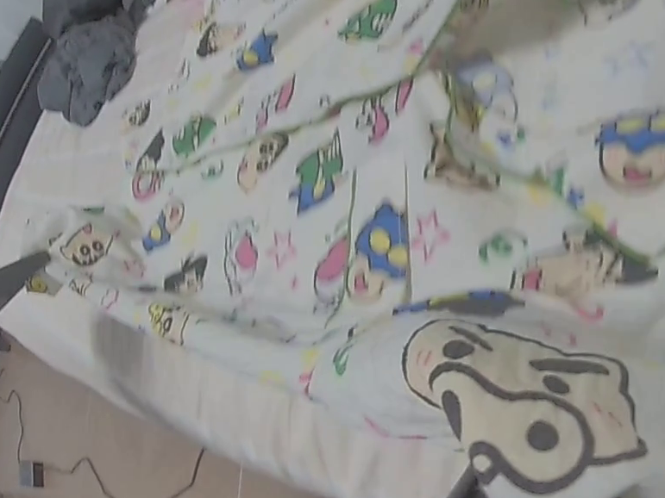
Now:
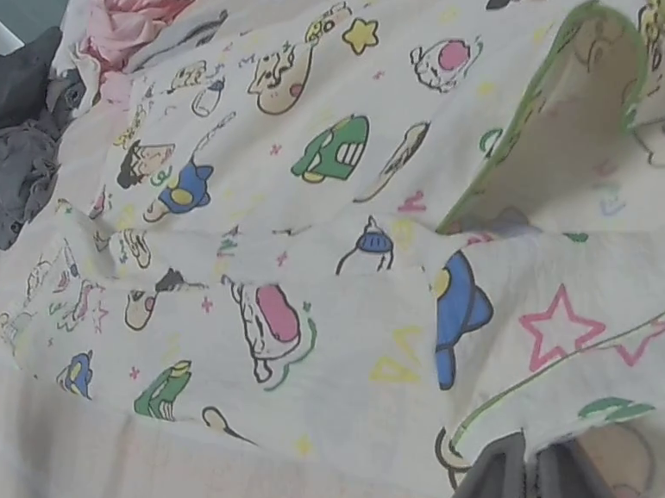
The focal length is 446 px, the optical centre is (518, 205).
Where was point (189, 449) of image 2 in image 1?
[245, 222]
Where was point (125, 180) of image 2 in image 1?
[203, 52]
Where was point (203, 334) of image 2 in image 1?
[264, 142]
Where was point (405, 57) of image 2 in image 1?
out of view
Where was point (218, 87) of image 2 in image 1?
out of view
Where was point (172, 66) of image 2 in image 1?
out of view
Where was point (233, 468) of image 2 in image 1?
[275, 227]
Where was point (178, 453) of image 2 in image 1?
[237, 227]
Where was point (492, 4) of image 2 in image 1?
out of view
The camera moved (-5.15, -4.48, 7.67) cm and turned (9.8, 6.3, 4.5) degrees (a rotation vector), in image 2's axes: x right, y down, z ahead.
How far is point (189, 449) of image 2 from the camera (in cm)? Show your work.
In image 1: (245, 222)
Lens distortion: too large to triangulate
Estimated depth ≈ 16.5 cm
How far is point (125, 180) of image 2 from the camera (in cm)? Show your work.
In image 1: (203, 52)
Lens distortion: too large to triangulate
Estimated depth ≈ 29.9 cm
